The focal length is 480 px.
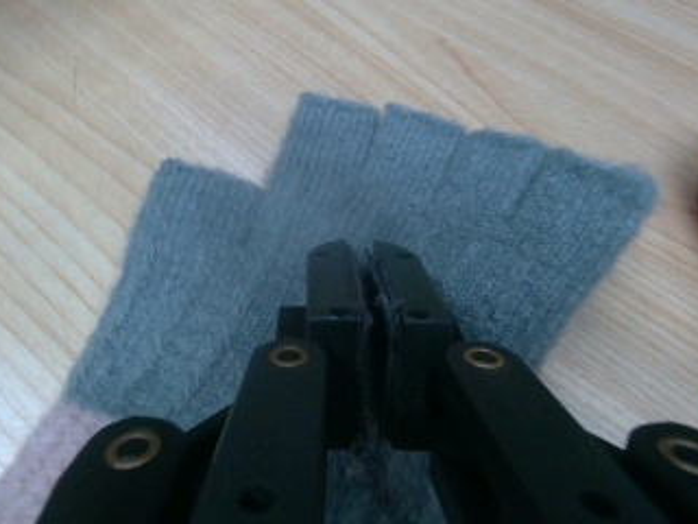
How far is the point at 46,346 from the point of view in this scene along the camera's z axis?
0.108 m

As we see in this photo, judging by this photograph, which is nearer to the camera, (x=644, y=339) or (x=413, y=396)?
(x=413, y=396)

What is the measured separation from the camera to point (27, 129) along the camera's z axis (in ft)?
0.436

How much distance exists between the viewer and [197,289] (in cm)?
9.2

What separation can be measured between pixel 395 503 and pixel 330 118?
8.8 cm

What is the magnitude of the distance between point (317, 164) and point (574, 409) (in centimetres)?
8.2

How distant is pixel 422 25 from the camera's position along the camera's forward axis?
164 millimetres

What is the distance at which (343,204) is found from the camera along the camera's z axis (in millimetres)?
103

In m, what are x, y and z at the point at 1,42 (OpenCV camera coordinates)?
(-0.114, -0.072, 0.146)

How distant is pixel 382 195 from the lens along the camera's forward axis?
104 mm

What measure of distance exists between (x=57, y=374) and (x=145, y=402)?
0.037 meters

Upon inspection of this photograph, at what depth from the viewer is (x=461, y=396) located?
6.4cm

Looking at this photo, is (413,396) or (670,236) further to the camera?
(670,236)

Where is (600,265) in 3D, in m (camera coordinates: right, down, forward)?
(0.055, 0.001, 0.108)

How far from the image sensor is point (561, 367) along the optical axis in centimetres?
11.8

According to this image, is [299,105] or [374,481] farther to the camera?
[299,105]

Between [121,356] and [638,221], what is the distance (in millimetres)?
130

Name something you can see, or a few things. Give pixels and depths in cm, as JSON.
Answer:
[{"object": "grey knit", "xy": [448, 212], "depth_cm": 10.2}]
